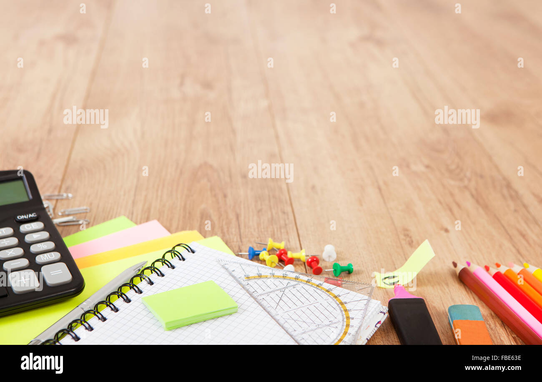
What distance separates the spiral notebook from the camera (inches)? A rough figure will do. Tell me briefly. It's about 15 in away.
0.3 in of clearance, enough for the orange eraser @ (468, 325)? no
